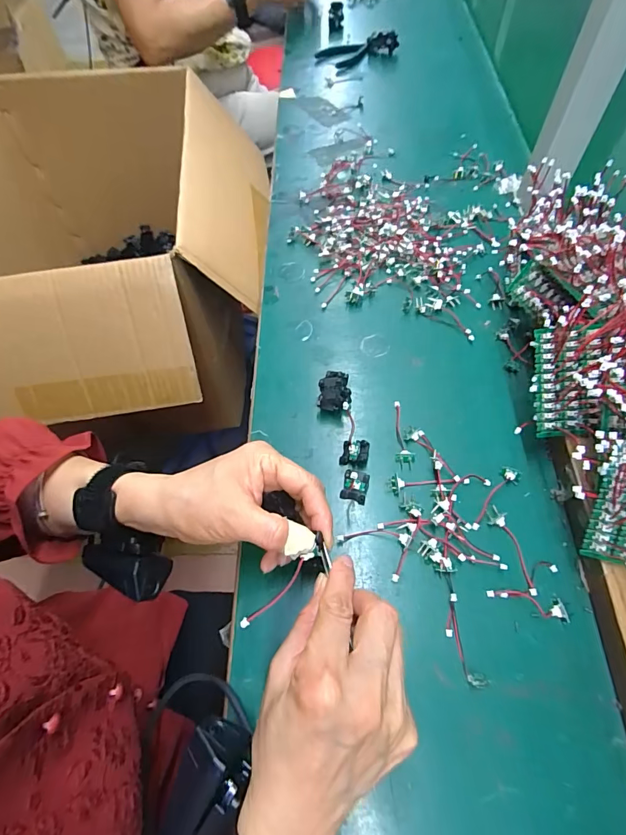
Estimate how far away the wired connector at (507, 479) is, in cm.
32.8
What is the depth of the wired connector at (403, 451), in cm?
36.2
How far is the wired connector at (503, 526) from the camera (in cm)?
30.9
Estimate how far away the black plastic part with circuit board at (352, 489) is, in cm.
33.9
